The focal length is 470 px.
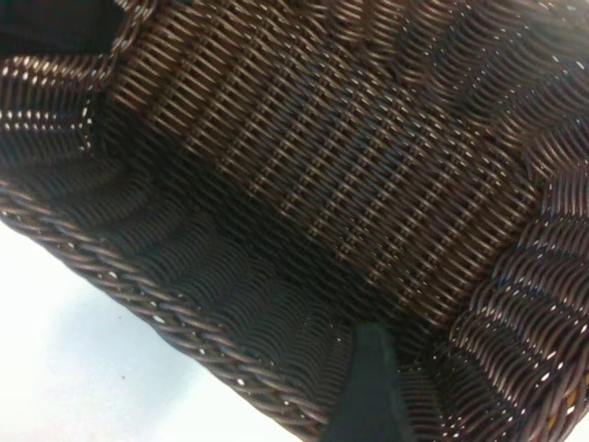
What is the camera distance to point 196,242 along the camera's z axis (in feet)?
0.93

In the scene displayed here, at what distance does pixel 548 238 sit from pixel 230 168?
19.7 cm

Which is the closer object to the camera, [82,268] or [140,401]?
[82,268]

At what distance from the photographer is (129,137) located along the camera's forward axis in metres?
0.31

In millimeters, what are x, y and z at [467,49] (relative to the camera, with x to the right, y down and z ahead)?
(89, -85, 251)

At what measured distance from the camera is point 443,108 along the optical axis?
0.30 meters

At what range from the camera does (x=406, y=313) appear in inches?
12.07

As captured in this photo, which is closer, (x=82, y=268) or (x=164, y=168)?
(x=82, y=268)

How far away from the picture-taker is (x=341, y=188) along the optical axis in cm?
30.8

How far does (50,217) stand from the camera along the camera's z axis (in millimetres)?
227

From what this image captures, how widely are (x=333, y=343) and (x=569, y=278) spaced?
0.13 m

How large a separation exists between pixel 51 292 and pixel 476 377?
0.27 m

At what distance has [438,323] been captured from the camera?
0.31 m

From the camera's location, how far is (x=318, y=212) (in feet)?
1.01

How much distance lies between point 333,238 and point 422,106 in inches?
4.00

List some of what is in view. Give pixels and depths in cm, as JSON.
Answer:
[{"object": "inner wall", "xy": [322, 157], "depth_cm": 30.8}]

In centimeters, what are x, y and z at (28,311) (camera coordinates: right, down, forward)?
(-17.6, 6.6, 31.4)
